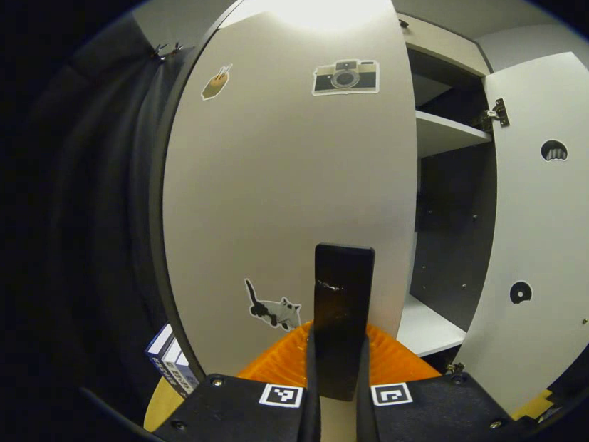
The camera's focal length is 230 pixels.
### Measure the straight-line distance from the point at (435,238) to the point at (305,119). Report lengths in m.
0.47 m

### How much distance lies between the point at (459,68) and the point at (426,111), point to point? Report lengths in m.
0.23 m

### What's the 3D distance the point at (293,258) to the point at (460,272)? Report lengths in m.
0.40 m

### Taking 0.99 m as the threshold, is the point at (435,238) beyond it from the camera?
no

### I'd like the distance from the camera to the point at (183,184). Report lengths in m.
0.22 m

